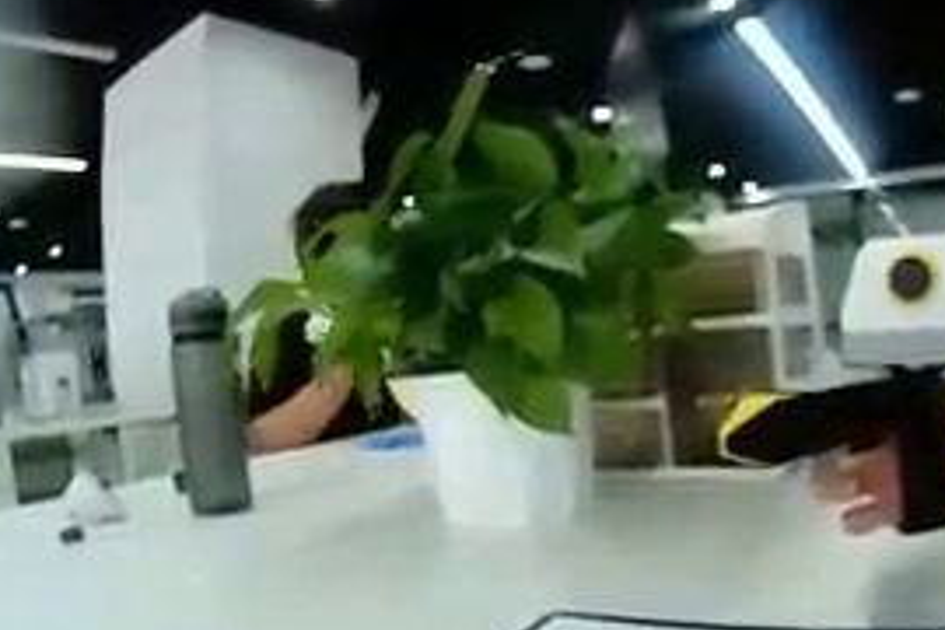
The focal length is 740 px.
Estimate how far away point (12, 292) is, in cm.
458.6
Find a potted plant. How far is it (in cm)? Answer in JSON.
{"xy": [495, 292], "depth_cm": 49.5}
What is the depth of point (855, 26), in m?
3.96
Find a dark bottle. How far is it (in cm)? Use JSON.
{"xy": [208, 390], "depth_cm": 69.1}
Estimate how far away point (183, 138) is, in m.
2.97
